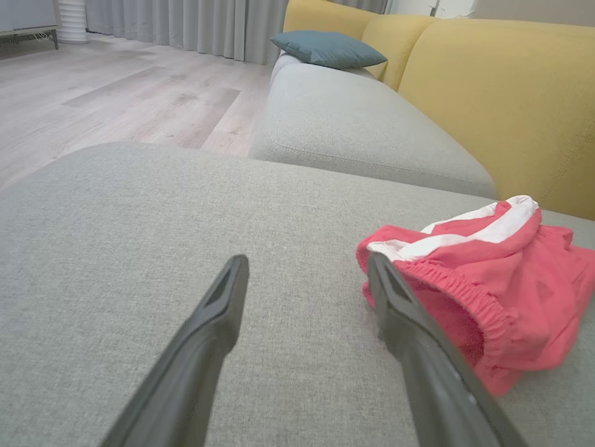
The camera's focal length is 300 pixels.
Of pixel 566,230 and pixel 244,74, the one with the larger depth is pixel 244,74.
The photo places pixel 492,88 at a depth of 811 millimeters.
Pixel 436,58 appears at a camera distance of 1166 millimeters.
